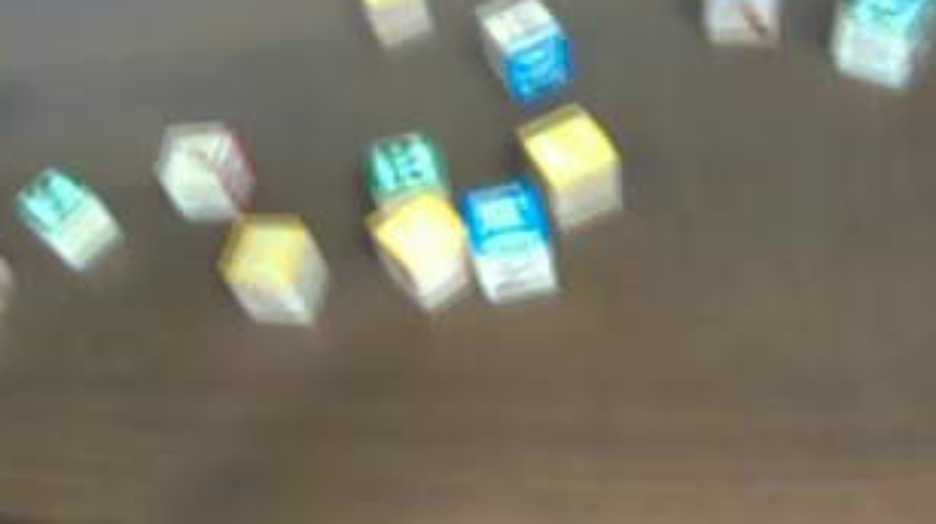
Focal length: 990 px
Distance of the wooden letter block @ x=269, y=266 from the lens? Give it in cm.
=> 42.7 cm.
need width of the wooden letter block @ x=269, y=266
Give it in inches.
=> 1.9 in.
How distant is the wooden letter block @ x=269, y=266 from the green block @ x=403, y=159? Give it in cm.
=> 7.9 cm.
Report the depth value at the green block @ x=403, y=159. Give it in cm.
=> 44.9 cm.
